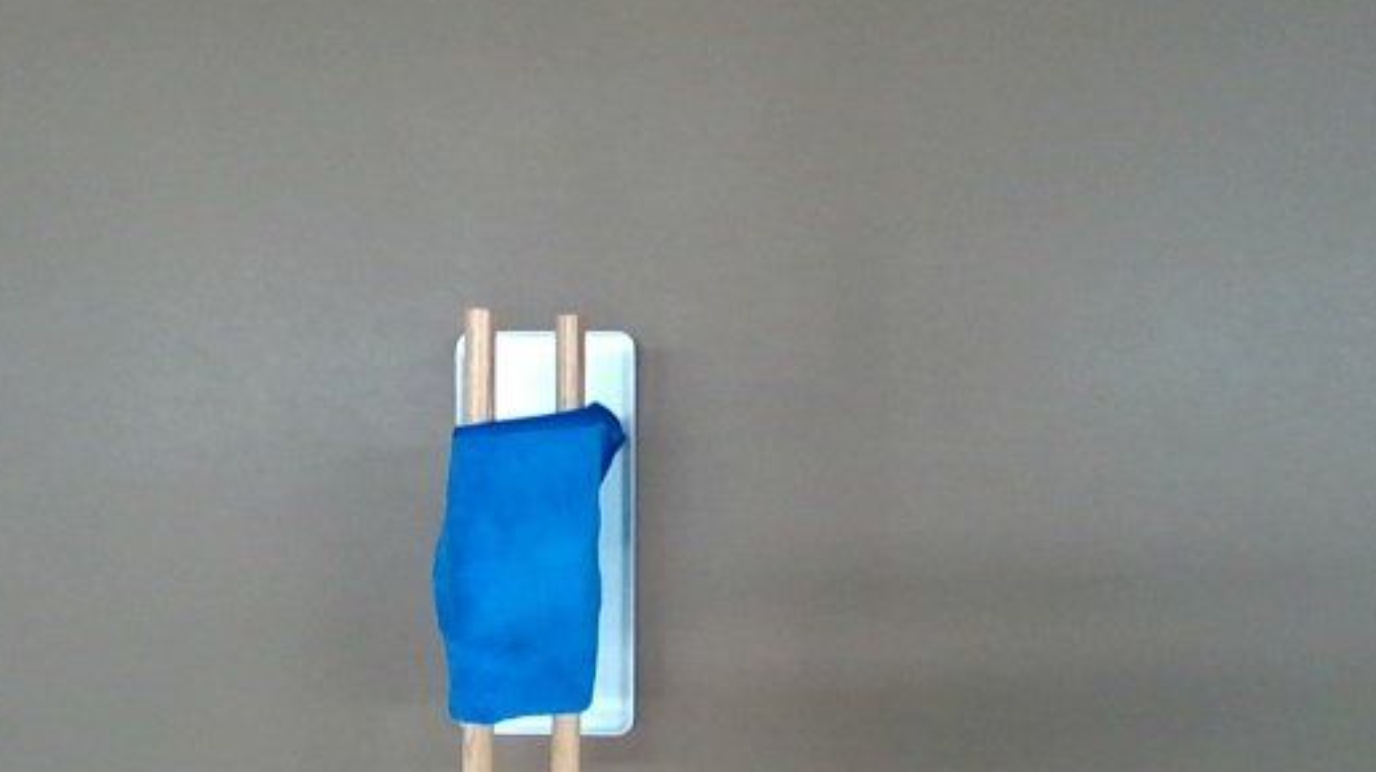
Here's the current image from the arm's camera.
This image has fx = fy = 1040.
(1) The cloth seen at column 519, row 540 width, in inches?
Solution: 3.1 in
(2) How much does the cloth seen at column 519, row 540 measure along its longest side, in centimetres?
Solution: 14.5 cm
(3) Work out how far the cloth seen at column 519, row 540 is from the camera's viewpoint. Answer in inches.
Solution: 19.0 in
